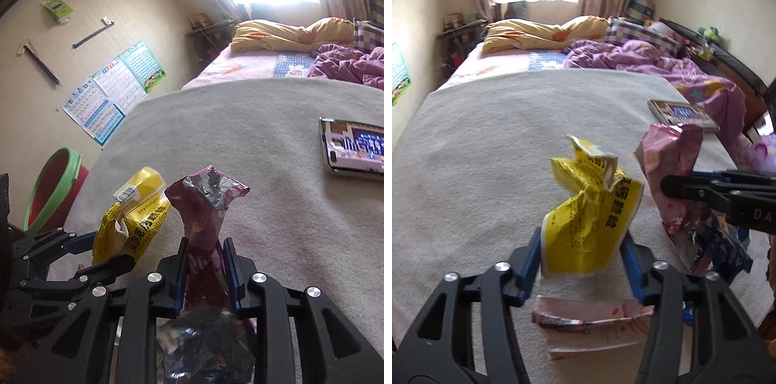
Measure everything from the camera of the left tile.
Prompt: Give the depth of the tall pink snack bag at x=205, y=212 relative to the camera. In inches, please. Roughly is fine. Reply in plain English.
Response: In camera coordinates, the tall pink snack bag at x=205, y=212 has a depth of 4 in.

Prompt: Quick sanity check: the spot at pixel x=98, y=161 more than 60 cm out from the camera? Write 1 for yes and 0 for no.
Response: 0

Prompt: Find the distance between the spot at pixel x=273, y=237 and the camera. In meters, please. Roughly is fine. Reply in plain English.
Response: From the viewpoint of this photo, the spot at pixel x=273, y=237 is 0.13 m away.

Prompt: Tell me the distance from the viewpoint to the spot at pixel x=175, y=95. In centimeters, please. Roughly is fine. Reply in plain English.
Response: The z-distance from the camera to the spot at pixel x=175, y=95 is 34 cm.

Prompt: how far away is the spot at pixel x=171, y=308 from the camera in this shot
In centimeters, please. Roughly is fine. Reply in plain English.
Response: The spot at pixel x=171, y=308 sits 6 cm from the camera.

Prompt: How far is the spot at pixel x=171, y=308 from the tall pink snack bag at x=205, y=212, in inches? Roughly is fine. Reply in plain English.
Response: From the spot at pixel x=171, y=308 to the tall pink snack bag at x=205, y=212 it is 2 in.

